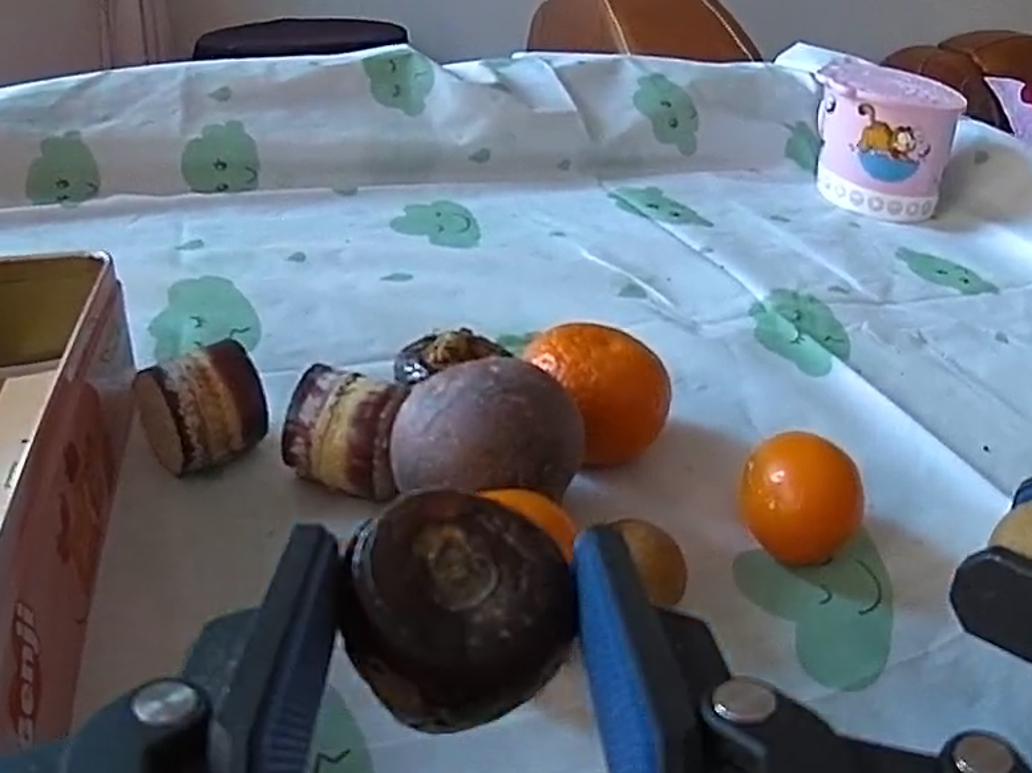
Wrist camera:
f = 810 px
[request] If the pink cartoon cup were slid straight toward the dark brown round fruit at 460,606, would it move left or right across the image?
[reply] left
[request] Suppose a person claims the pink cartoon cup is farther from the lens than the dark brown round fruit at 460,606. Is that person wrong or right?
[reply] right
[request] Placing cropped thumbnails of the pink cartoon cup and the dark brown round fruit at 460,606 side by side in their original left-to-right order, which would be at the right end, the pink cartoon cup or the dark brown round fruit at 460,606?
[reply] the pink cartoon cup
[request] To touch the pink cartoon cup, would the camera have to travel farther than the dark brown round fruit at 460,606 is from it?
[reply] yes
